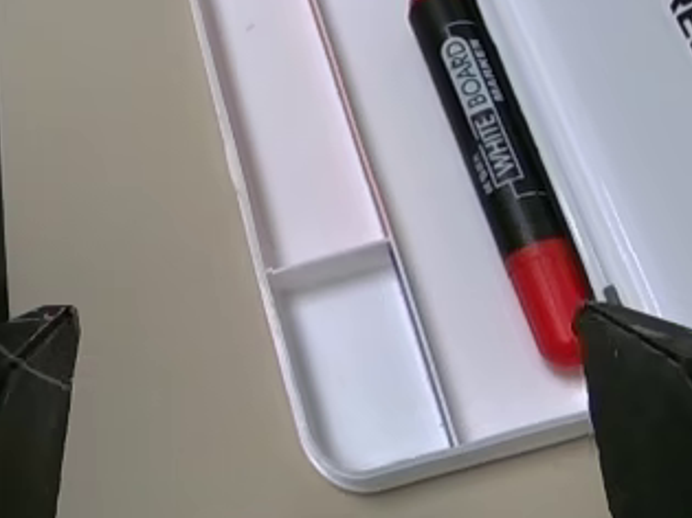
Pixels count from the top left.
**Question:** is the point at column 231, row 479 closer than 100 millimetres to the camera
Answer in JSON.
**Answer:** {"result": false}

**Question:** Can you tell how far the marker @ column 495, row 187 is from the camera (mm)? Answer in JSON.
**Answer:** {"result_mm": 244}

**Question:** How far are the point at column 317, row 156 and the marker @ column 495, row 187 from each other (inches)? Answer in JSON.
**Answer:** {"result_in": 2.2}

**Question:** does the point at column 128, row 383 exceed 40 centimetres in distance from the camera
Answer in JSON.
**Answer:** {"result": false}

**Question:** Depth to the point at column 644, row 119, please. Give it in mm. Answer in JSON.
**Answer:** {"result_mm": 230}

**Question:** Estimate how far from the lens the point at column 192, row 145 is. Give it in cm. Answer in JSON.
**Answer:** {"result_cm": 27.7}

